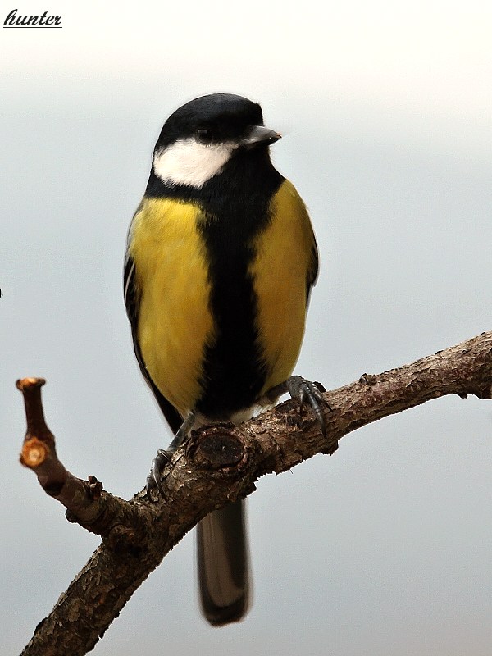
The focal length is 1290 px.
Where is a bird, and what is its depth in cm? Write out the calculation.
Position in the image: (218, 302)
Edges: (218, 97), (218, 626)
Size in pixels = 626 - 97 = 529 px
Actual size: about 12.5 cm
Depth = focal length * actual size / size in pixels = 1290 * 12.5 / 529 = 30.5 cm
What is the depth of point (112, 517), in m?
0.267
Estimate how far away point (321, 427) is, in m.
0.278
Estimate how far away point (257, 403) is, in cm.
32.8
